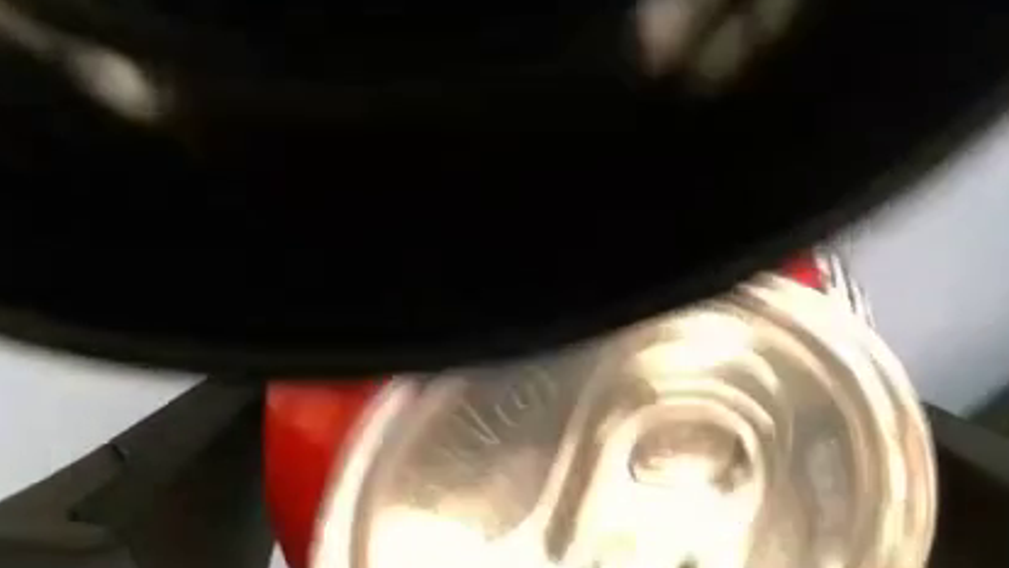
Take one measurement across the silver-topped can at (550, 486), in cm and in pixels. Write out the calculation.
Physical size: about 5.8 cm
Opposite edges: (327, 486), (934, 486)
Size in pixels = 934 - 327 = 607 px
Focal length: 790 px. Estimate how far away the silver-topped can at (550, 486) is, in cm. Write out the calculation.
Depth = focal length * physical size / size in pixels = 790 * 5.8 / 607 = 7.5 cm
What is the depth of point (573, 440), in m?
0.079
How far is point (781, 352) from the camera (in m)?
0.076
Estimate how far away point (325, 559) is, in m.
0.077
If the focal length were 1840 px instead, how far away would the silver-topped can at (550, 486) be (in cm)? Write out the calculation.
Depth = focal length * physical size / size in pixels = 1840 * 5.8 / 607 = 17.6 cm
